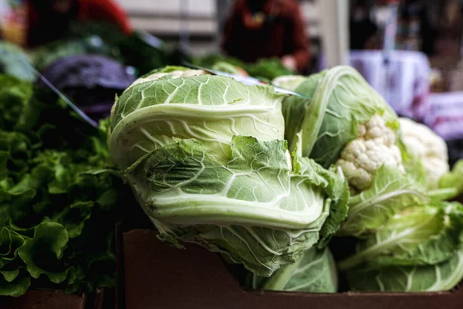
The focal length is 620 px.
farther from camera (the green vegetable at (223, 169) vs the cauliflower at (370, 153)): cauliflower
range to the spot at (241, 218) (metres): 0.576
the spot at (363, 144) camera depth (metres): 0.727
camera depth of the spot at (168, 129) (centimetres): 59.8
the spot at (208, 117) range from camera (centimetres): 59.5
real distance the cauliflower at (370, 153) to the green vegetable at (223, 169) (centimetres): 21.9
